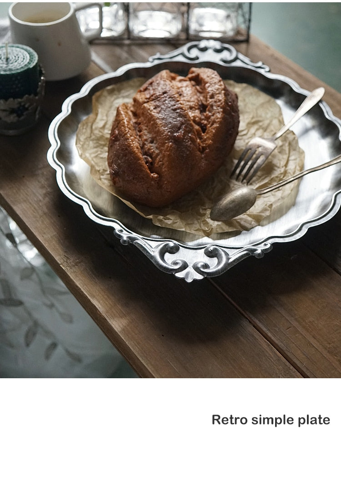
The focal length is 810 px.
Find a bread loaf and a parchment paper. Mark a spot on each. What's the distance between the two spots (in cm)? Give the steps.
Bread loaf: at (172, 136), depth ≈ 76.2 cm
Parchment paper: at (215, 187), depth ≈ 80.1 cm
Difference in the image plane ≈ 6.2 cm
Depth difference = 80.1 − 76.2 = 3.9 cm
Distance = √(difference in the image plane² + depth difference²) = √(6.2² + 3.9²) = 7.3 cm
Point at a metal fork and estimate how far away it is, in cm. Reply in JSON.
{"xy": [269, 144], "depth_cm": 81.6}
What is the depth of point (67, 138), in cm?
81.9
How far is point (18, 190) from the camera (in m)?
0.806
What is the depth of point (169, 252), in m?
0.713
